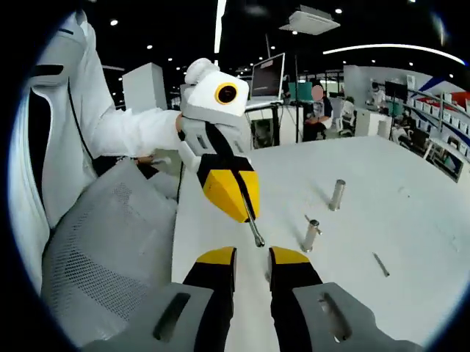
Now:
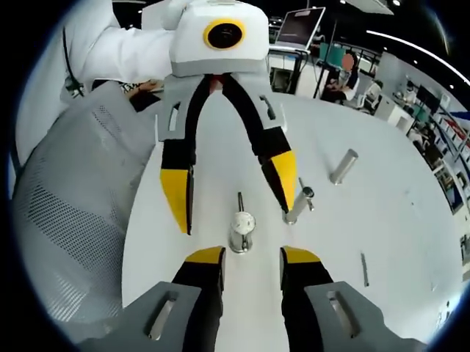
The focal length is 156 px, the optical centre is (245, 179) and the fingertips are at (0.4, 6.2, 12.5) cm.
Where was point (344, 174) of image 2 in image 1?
[339, 201]
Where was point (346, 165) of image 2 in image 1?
[338, 193]
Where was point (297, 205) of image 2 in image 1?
[308, 235]
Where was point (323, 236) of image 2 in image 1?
[337, 252]
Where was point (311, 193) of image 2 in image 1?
[317, 223]
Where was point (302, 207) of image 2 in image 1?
[314, 235]
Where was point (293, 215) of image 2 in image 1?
[308, 244]
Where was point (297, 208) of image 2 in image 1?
[310, 238]
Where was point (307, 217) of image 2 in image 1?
[319, 243]
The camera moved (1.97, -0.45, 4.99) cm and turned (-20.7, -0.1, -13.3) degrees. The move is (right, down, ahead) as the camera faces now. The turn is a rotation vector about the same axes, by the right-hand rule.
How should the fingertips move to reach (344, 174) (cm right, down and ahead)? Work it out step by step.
In image 1: (339, 201)
Lens distortion: too large to triangulate
Depth ≈ 21.8 cm
Right of the camera ≈ 16.2 cm
Down from the camera ≈ -0.7 cm
From the fingertips = (right, down, depth) − fingertips = (16.2, -0.7, 21.8) − (0.4, 6.2, 12.5) = (15.8, -6.9, 9.3) cm
Would the fingertips close on that exact spot? no
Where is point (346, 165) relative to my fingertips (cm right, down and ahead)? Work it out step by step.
In image 1: (338, 193)
Lens distortion: too large to triangulate
Depth ≈ 20.4 cm
Right of the camera ≈ 15.6 cm
Down from the camera ≈ -2.1 cm
From the fingertips = (right, down, depth) − fingertips = (15.6, -2.1, 20.4) − (0.4, 6.2, 12.5) = (15.2, -8.3, 7.9) cm
Would the fingertips close on that exact spot? no
